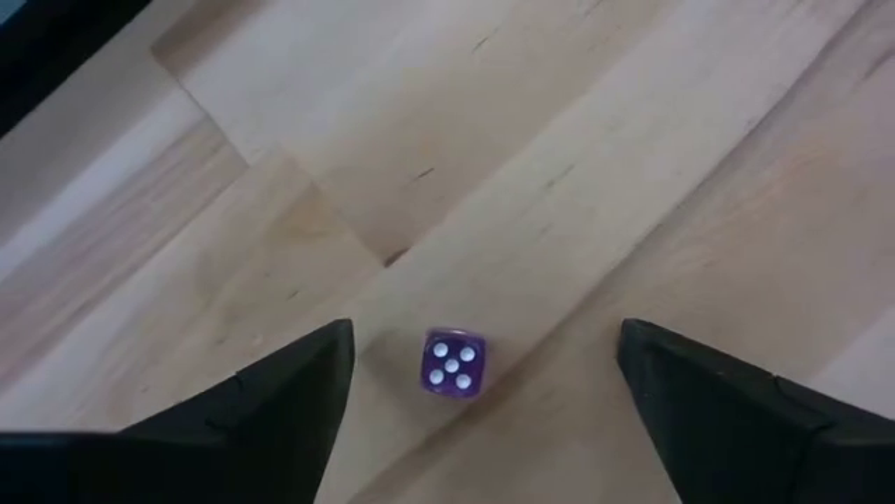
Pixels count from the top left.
The off-center distance of the tiny purple cube at pixel (452,373) from the gripper centerline is 1.0 cm left.
In this image, the depth of the tiny purple cube at pixel (452,373) is roughly 9.6 cm.
